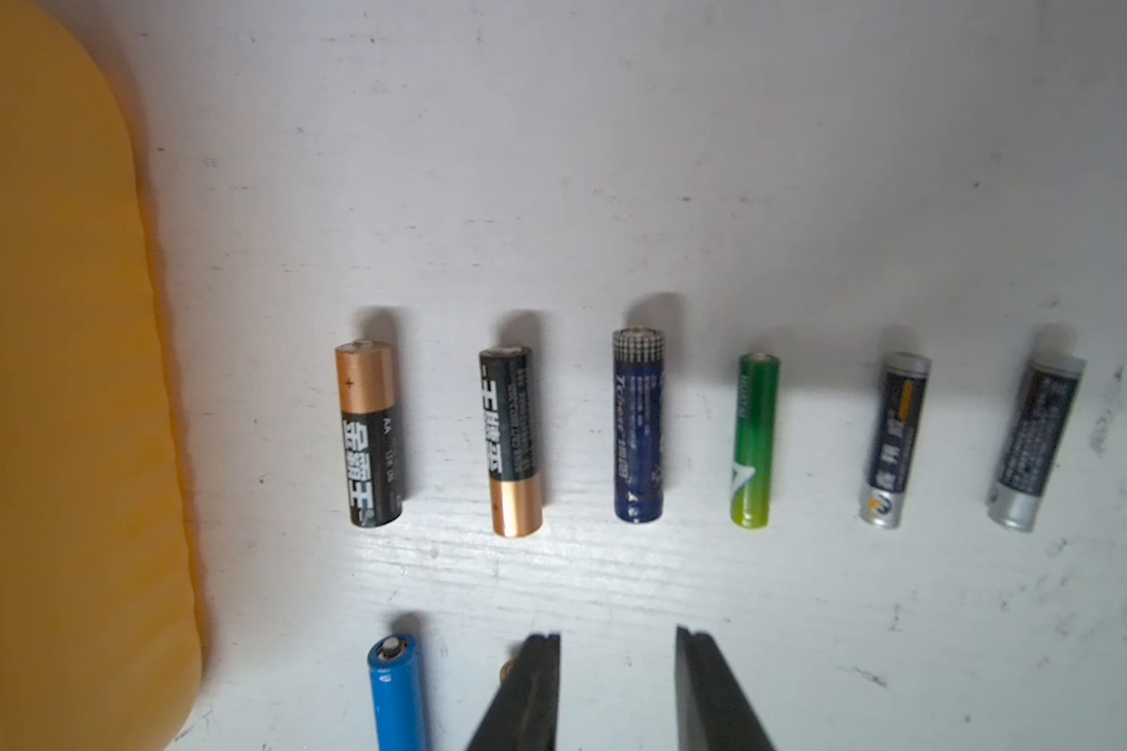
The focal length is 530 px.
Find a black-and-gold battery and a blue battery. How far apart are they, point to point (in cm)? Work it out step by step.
Black-and-gold battery: pixel (367, 362), depth ≈ 13.8 cm
Blue battery: pixel (638, 343), depth ≈ 12.8 cm
Difference in the image plane ≈ 7.0 cm
Depth difference = 13.8 - 12.8 = 1.0 cm
Distance = √(difference in the image plane² + depth difference²) = √(7.0² + 1.0²) = 7.1 cm
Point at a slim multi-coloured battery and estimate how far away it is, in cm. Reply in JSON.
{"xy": [1050, 382], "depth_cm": 12.4}
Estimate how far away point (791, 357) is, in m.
0.137
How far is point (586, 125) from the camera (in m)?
0.131
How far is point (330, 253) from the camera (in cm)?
14.5
